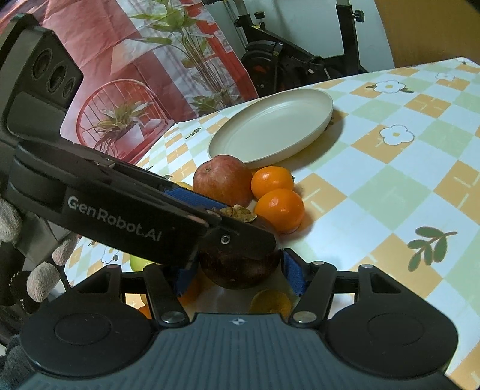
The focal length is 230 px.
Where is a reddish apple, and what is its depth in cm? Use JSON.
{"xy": [224, 179], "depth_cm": 20.4}
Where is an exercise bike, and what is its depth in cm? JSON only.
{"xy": [277, 65], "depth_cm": 97.7}
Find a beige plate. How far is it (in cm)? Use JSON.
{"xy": [270, 130], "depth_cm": 31.4}
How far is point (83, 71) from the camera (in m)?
0.644
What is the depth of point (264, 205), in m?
0.176
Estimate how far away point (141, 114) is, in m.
0.859
